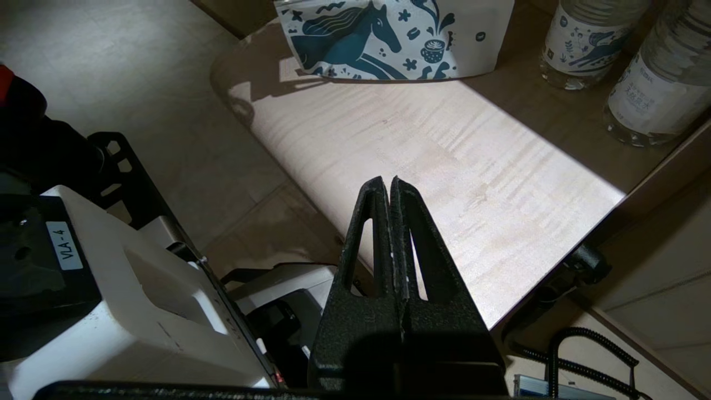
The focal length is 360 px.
### From the camera's point of view, which is nearer: the surface at (x=154, y=23) or the surface at (x=355, y=108)?
surface at (x=355, y=108)

### Does the surface at (x=179, y=91) lie beyond 350 centimetres of the camera?
no

### If you stretched a string from the surface at (x=355, y=108) straight to the surface at (x=44, y=346), how long would it be (centimeters)?
32.9

### How far away does the surface at (x=52, y=210) sit from the point where this was shot (centimeters)?
22.5

### Depth to the surface at (x=226, y=20), please. I need it in centimeters.
177.7

